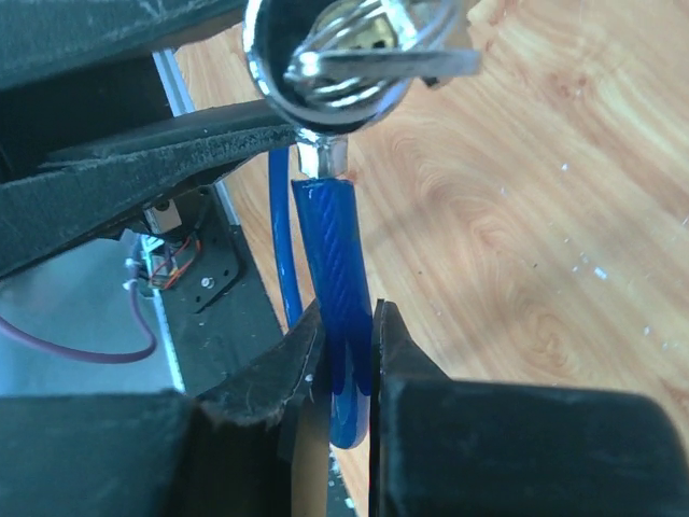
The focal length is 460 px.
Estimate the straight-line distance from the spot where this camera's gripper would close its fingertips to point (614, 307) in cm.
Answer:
17.6

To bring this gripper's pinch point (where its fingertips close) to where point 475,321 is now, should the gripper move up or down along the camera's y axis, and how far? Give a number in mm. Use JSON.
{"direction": "down", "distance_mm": 23}

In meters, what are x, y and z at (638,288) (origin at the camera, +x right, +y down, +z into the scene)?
(0.159, 0.016, 0.241)

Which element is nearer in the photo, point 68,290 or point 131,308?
point 131,308

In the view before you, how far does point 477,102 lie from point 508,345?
0.564ft

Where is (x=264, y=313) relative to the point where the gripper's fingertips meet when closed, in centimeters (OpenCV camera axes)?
(-6.8, 2.9, 24.1)

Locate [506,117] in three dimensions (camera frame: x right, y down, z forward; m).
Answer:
(0.111, -0.096, 0.310)

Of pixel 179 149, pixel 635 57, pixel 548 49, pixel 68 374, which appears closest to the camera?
pixel 179 149

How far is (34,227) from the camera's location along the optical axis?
0.099 meters

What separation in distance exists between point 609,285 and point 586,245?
27 mm

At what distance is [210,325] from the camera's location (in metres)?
0.421

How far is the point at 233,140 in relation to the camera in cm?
9.7

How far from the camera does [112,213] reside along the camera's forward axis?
10.0cm

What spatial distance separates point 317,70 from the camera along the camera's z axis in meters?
0.074

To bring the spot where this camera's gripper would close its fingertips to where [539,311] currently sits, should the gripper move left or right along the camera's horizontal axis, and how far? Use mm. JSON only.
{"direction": "right", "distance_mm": 114}

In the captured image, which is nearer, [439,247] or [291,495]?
[291,495]

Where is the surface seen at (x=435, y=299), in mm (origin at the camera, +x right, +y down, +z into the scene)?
(61, 28, 307)

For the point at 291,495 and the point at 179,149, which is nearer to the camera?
the point at 291,495

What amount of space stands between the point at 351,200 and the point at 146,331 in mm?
417

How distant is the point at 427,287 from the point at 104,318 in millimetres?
387

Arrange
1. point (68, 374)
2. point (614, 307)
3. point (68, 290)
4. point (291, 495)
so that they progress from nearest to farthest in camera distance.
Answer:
point (291, 495) < point (614, 307) < point (68, 374) < point (68, 290)

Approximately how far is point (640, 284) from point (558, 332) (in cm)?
5.0

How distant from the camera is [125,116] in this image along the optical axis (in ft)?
0.444

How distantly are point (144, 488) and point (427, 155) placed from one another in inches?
12.90

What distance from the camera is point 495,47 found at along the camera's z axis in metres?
0.327

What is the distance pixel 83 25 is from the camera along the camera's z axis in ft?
0.283

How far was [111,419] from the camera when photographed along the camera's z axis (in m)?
0.033
